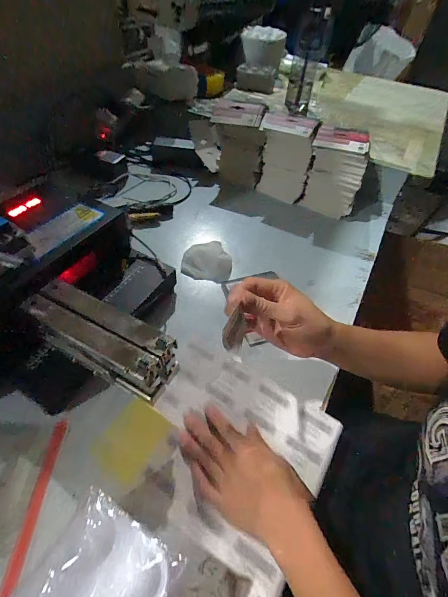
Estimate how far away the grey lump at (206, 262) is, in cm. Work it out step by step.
Endpoints: (180, 262), (232, 262)
Physical span ≈ 9.3 cm
Apparent span = 232 − 180 = 52 px
Focal length ≈ 310 px
Depth = focal length × physical span ÷ apparent span = 310 × 9.3 ÷ 52 = 55.4 cm
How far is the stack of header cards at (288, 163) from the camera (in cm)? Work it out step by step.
Endpoints: (294, 116), (274, 199)
Physical span ≈ 19.8 cm
Apparent span = √((294 − 274)² + (199 − 116)²) = 85 px
Depth = focal length × physical span ÷ apparent span = 310 × 19.8 ÷ 85 = 72.2 cm
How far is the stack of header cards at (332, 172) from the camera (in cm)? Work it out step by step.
Endpoints: (348, 129), (323, 215)
Physical span ≈ 19.7 cm
Apparent span = √((348 − 323)² + (215 − 129)²) = 90 px
Depth = focal length × physical span ÷ apparent span = 310 × 19.7 ÷ 90 = 67.9 cm
